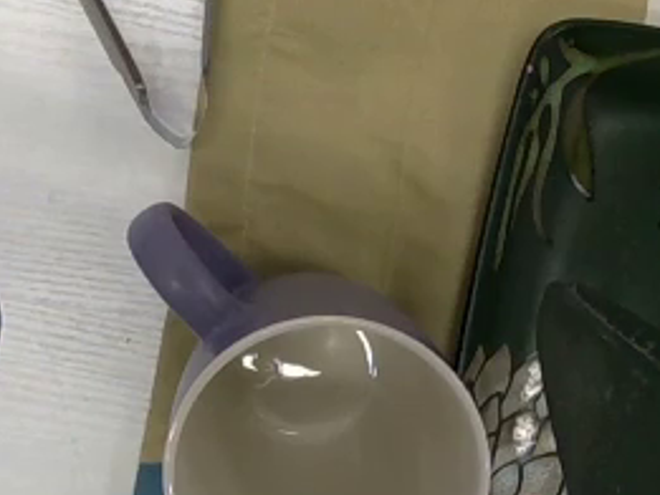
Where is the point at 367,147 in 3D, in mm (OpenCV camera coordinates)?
(13, -34, 333)

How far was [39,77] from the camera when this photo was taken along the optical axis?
1.057 feet

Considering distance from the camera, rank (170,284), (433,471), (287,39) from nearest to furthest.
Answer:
1. (170,284)
2. (433,471)
3. (287,39)

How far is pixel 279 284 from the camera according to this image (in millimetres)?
304

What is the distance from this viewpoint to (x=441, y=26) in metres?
0.328

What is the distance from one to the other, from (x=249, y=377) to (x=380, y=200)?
0.242 feet

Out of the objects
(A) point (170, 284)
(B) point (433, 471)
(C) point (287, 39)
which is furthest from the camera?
(C) point (287, 39)

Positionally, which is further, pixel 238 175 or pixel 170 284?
pixel 238 175

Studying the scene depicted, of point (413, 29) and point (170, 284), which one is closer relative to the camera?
point (170, 284)

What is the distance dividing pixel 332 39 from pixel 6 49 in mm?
108

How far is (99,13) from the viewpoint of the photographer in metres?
0.319

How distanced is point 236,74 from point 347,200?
57mm

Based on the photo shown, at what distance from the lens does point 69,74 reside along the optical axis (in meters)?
0.323

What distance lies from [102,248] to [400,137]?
0.108 m

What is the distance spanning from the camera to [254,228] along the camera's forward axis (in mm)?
335

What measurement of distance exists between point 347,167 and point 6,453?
0.155 m

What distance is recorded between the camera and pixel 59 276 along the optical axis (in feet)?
1.101

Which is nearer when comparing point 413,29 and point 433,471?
point 433,471

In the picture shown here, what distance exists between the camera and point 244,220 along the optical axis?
33.4 cm

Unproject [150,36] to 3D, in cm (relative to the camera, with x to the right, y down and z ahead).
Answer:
(-5.9, -7.0, 32.2)

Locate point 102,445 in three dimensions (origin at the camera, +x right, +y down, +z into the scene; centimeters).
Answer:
(-8.0, 6.9, 34.8)

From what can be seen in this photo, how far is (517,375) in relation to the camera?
343mm

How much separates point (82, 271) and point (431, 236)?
0.392 feet
